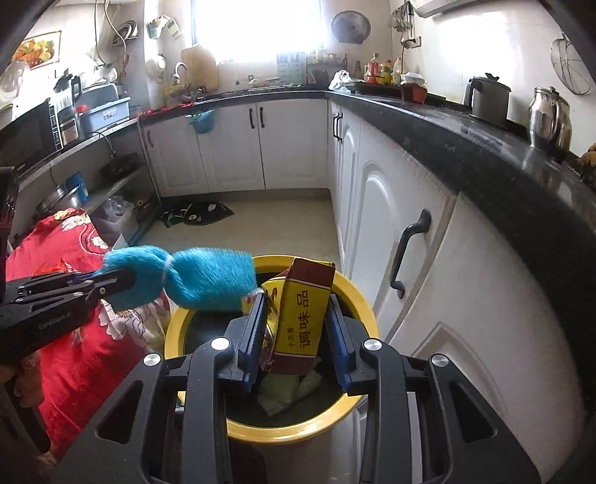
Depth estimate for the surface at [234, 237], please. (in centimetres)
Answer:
127.7 centimetres
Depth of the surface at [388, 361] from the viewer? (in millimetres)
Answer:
67 millimetres
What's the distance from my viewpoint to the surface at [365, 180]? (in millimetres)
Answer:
472 millimetres
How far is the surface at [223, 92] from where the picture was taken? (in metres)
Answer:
1.516 metres
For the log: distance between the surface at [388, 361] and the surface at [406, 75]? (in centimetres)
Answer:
72.9 centimetres
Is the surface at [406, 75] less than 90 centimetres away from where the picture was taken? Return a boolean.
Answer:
true
